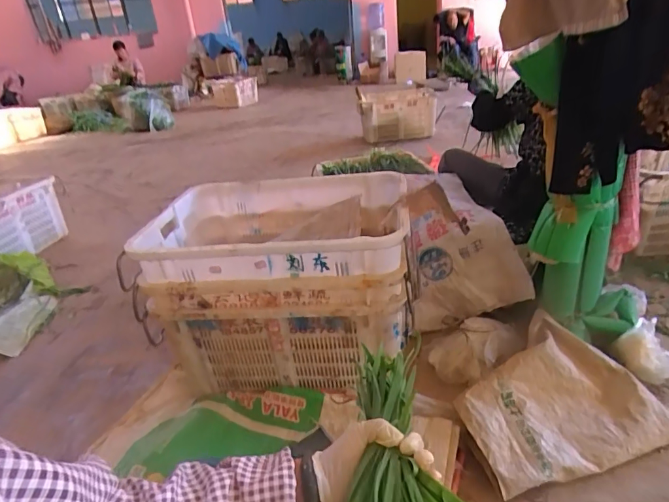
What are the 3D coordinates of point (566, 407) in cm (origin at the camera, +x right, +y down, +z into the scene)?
(58.5, 39.4, 110.0)

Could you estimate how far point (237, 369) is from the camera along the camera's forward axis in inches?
47.15

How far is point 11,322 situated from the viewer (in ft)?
5.584

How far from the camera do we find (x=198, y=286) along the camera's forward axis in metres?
1.047

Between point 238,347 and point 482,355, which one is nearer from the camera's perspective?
point 238,347

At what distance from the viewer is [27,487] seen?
0.771 ft

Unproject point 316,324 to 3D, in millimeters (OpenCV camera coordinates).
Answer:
(-46, 183, 1096)

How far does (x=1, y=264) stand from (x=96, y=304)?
0.596 m

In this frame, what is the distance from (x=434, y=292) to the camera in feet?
5.016

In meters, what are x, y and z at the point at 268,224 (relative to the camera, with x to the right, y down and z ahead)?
(-0.210, -0.082, 1.418)

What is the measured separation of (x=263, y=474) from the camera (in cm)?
42.2

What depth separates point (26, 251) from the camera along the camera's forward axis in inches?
84.84

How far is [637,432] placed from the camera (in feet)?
3.338

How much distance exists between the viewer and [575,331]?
124.7cm

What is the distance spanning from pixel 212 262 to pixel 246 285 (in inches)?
3.67

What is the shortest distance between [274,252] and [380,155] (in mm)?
1353

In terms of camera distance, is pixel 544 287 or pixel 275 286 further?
pixel 544 287

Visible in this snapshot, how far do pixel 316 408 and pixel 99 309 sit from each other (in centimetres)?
116.0

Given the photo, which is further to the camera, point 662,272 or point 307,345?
point 662,272

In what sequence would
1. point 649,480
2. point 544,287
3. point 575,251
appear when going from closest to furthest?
point 649,480
point 575,251
point 544,287

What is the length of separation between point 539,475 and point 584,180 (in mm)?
717

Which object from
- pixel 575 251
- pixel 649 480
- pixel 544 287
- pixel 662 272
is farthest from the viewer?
pixel 662 272

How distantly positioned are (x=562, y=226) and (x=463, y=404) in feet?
1.763
